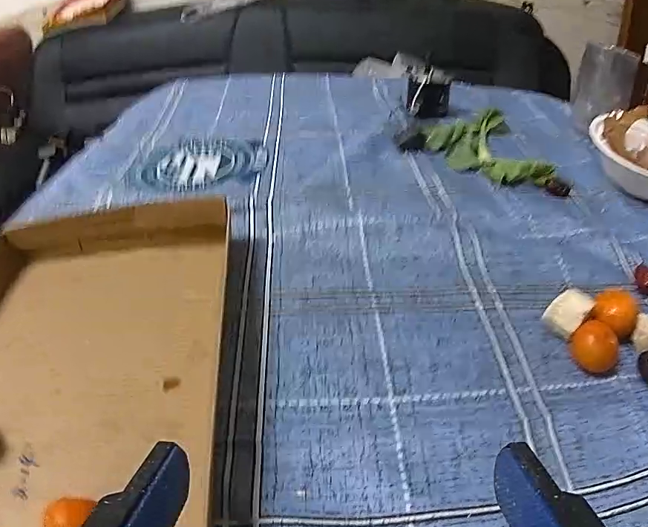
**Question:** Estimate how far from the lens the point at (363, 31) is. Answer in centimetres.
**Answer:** Close to 125.5 cm.

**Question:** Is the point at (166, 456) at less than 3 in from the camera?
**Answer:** no

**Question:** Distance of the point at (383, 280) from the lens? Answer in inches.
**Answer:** I'd say 12.4 in.

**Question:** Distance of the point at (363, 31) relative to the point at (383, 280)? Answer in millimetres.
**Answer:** I'd say 1185 mm.

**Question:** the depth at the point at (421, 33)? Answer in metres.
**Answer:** Estimated at 1.247 m.

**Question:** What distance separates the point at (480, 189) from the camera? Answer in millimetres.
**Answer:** 420 mm.

